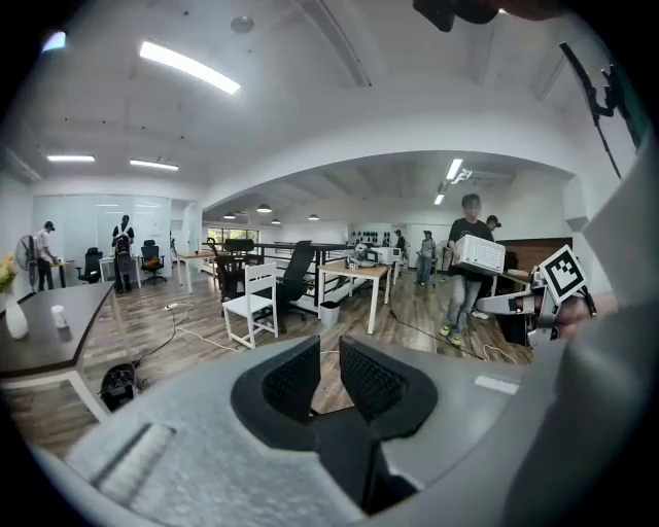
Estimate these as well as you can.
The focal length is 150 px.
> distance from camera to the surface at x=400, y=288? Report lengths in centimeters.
366.9 centimeters
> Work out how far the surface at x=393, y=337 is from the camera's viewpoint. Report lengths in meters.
1.668 meters
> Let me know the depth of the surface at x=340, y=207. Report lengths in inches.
249.5 inches
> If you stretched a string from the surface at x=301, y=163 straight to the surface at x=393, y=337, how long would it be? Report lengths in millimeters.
2807 millimeters
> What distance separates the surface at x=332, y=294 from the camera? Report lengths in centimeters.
280.4 centimeters
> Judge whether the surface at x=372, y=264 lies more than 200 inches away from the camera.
No
